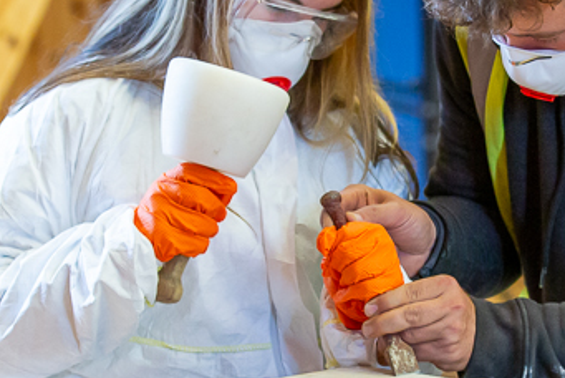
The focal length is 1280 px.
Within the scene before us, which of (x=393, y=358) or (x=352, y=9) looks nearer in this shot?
(x=393, y=358)

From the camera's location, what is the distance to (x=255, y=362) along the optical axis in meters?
1.59

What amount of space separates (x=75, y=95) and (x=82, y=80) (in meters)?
0.03

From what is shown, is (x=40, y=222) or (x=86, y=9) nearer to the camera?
(x=40, y=222)

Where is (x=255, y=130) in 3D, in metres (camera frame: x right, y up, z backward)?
(-0.03, 0.06, -1.35)

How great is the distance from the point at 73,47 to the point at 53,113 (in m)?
0.30

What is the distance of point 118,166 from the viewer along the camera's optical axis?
157 centimetres

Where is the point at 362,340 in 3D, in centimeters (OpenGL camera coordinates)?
(9, -17, -142)

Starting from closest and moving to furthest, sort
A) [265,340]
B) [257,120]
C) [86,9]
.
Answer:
[257,120], [265,340], [86,9]

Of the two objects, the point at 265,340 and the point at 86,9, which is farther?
the point at 86,9

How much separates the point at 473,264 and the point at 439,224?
79mm

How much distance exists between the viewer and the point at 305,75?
1.73 meters

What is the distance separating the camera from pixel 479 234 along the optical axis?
166 centimetres

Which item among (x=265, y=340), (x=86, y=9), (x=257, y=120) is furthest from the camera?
(x=86, y=9)

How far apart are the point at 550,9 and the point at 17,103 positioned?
0.68 metres

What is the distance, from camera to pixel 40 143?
154 cm

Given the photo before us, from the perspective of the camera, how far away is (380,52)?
5.03m

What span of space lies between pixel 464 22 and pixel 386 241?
0.84ft

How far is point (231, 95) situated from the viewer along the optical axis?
1.31 metres

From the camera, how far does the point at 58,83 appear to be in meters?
1.60

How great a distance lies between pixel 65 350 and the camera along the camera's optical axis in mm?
1426

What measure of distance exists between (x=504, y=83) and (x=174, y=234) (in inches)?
18.8

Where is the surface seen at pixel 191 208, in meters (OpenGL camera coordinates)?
(-0.10, -0.02, -1.38)
